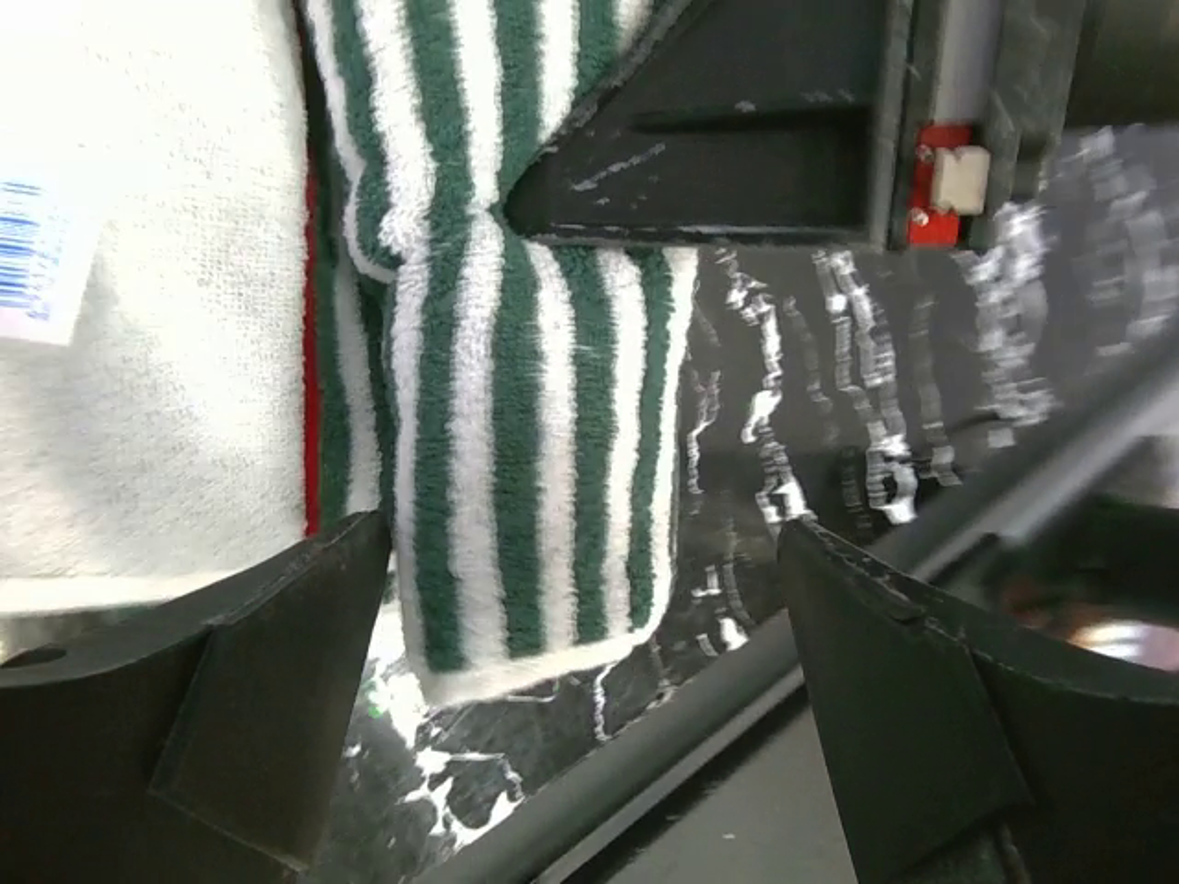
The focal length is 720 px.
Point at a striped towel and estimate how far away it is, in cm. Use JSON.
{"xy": [529, 358], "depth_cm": 14.5}
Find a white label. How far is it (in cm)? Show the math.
Pixel: (50, 225)
Edges: (50, 172), (50, 343)
Apparent size = 343 − 172 = 171 px
Real size ≈ 3.6 cm
Distance = focal length × real size / apparent size = 720 × 3.6 / 171 = 15.2 cm
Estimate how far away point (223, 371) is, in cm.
17.1
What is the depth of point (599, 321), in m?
0.153
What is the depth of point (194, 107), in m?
0.165
